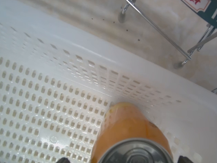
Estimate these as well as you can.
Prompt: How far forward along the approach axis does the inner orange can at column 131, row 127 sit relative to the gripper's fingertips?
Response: 0.7 centimeters

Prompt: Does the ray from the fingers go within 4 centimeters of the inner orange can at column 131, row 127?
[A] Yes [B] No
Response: A

